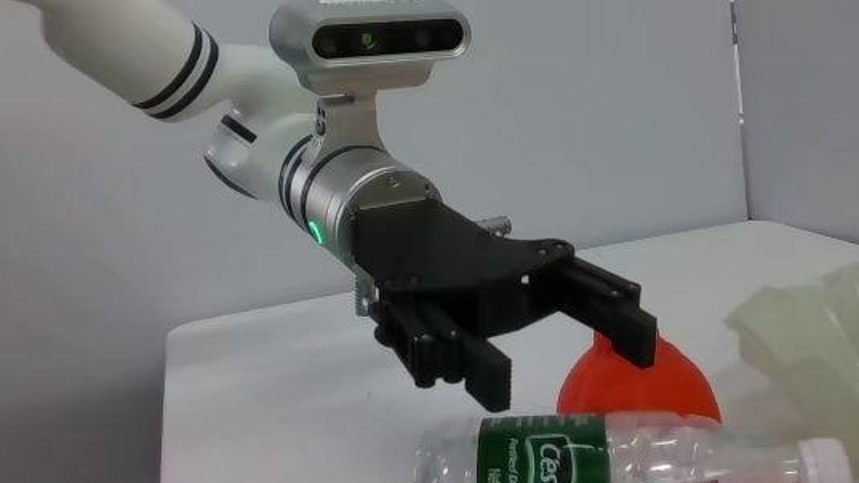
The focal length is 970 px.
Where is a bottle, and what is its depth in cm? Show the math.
Pixel: (616, 459)
Edge pixels: (418, 459), (847, 459)
Size in the image = 847 - 418 = 429 px
Real size ~ 17.3 cm
Depth = focal length * real size / size in the image = 970 * 17.3 / 429 = 39.1 cm
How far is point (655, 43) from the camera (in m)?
0.990
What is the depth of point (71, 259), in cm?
83.7
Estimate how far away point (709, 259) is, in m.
0.888
